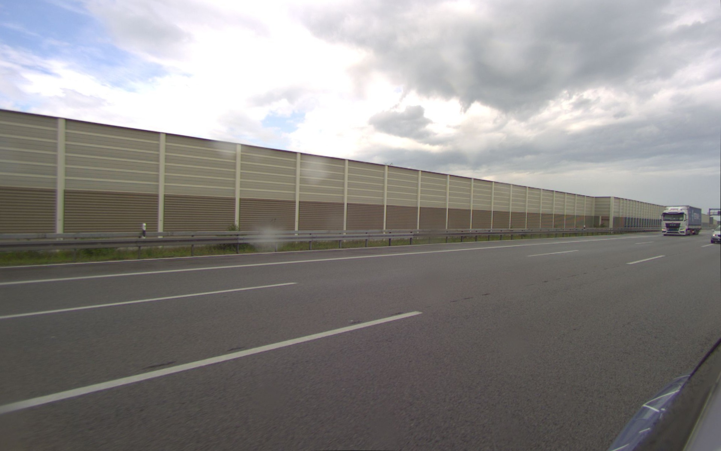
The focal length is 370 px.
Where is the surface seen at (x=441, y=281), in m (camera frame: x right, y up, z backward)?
(2.11, -1.43, -9.20)

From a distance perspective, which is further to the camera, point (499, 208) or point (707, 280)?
point (499, 208)

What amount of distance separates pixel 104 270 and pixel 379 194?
2069 cm

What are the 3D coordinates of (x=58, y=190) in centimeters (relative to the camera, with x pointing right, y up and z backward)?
(-1298, 128, -1629)

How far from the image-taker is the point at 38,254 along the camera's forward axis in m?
15.1

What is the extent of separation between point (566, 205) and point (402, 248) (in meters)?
42.2

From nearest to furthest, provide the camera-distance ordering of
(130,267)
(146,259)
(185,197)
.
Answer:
(130,267)
(146,259)
(185,197)

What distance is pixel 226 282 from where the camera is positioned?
9002 millimetres

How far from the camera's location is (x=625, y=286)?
8618 mm

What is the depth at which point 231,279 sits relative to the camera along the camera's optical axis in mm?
9369

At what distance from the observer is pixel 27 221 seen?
1564 centimetres

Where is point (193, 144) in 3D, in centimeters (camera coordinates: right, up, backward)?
(-871, 395, -1998)

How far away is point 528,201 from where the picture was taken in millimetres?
44627

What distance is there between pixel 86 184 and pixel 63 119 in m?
2.82

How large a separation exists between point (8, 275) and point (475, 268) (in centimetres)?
1305

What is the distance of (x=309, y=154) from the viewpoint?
2469cm

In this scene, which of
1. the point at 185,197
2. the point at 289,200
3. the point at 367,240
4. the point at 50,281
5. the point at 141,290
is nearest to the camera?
the point at 141,290

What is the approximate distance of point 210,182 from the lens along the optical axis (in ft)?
67.6

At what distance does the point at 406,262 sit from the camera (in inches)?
518

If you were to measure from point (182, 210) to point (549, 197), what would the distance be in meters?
45.1

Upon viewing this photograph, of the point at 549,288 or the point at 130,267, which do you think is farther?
the point at 130,267

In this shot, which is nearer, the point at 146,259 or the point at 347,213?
the point at 146,259

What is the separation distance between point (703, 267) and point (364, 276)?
11614mm
